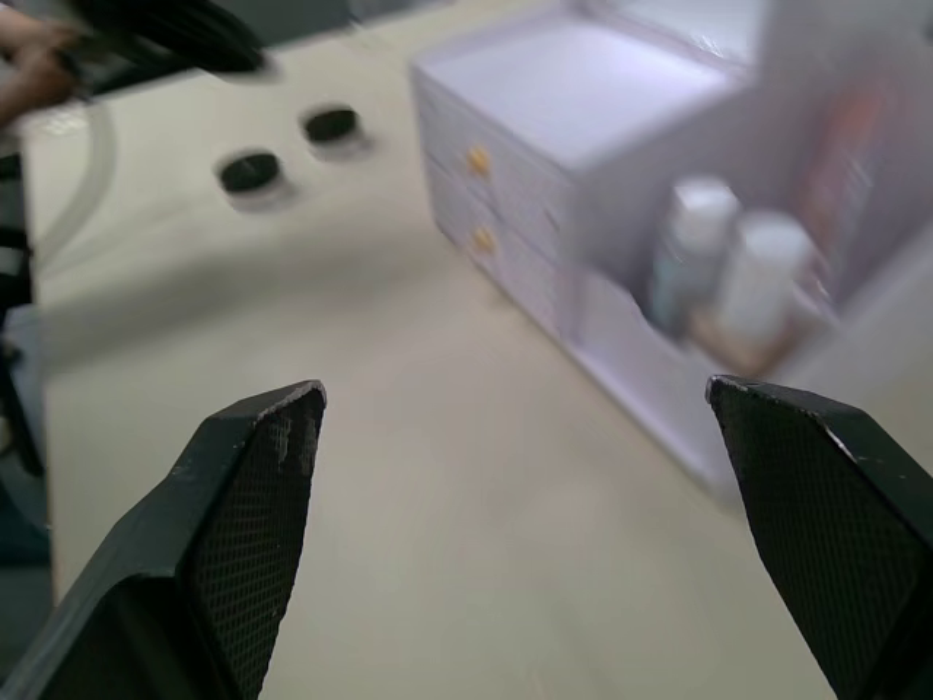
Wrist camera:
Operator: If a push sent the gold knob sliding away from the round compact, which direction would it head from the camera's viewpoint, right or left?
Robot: right
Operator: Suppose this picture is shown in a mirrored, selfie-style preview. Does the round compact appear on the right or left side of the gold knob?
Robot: right
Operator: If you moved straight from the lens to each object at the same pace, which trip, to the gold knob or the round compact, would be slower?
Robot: the round compact
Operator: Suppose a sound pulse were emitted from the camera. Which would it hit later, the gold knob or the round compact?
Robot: the round compact
